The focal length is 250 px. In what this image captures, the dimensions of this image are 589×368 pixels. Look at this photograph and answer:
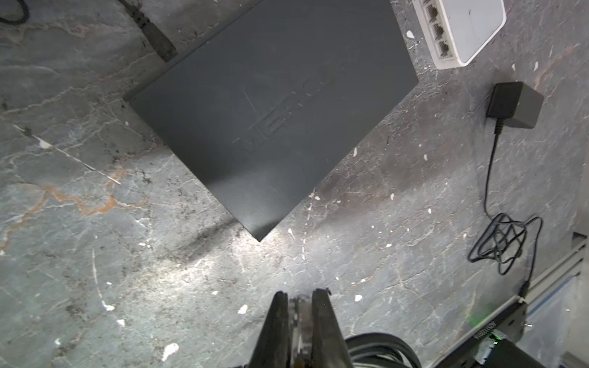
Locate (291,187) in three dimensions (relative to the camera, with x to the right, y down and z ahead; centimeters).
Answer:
(-0.2, 0.1, 15.7)

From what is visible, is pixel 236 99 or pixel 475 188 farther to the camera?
pixel 475 188

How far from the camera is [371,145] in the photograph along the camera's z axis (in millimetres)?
206

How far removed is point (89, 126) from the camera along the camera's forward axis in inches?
5.08

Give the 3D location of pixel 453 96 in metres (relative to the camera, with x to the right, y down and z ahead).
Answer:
(0.156, -0.081, 0.231)

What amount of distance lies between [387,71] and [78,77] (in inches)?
7.02

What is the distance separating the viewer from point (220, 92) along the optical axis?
126mm

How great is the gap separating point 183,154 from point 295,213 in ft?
0.305

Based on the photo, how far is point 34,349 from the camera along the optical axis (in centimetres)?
14.6

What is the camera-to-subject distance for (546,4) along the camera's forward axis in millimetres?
258

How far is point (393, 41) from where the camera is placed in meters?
0.160

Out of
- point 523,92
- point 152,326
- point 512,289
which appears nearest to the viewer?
point 152,326

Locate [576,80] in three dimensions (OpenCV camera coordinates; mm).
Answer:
(391, -134, 321)

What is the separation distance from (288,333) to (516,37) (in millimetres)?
353

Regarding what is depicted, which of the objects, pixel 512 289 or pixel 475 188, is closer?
pixel 475 188

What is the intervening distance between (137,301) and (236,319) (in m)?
0.069

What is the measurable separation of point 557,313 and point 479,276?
312 millimetres

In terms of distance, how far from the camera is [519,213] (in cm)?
33.7

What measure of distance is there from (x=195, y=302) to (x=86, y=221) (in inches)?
3.24

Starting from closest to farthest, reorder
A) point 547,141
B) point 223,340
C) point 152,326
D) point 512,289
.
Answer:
point 152,326 → point 223,340 → point 547,141 → point 512,289

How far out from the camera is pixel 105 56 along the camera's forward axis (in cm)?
12.4

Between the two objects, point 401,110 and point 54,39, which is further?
point 401,110

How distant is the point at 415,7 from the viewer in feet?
0.617
